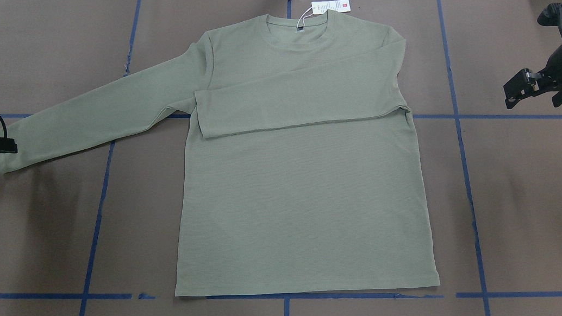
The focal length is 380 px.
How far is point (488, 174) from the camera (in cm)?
85.4
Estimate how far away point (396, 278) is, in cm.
76.6
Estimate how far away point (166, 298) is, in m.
0.76
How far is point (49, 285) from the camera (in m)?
0.76
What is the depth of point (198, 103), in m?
0.89
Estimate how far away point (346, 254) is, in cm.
78.5
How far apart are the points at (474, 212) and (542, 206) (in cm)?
15.1
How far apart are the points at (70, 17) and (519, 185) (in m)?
1.18
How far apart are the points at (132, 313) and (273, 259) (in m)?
0.29
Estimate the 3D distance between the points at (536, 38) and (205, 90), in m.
0.85
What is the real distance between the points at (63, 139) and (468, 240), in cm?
92.3
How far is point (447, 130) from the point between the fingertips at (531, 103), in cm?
19.3
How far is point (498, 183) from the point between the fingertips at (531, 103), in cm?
20.1
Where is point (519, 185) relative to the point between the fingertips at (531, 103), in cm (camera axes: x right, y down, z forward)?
4.4, 16.6, 11.6
